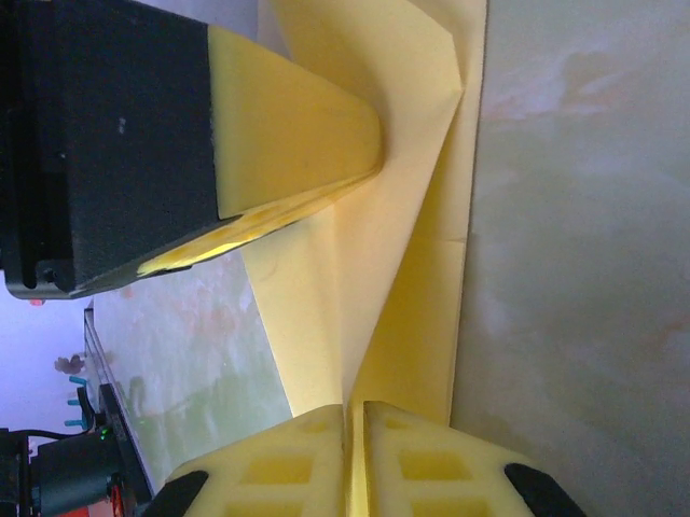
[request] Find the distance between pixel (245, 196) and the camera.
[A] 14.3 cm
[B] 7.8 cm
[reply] [B]
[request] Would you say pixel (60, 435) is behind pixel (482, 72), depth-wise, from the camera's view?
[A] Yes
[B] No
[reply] [A]
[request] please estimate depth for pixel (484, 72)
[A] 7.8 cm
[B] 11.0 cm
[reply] [A]
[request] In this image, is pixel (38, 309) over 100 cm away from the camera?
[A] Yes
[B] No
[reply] [B]
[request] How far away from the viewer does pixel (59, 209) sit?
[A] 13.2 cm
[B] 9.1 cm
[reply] [B]
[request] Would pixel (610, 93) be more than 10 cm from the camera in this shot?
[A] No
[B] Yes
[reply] [A]
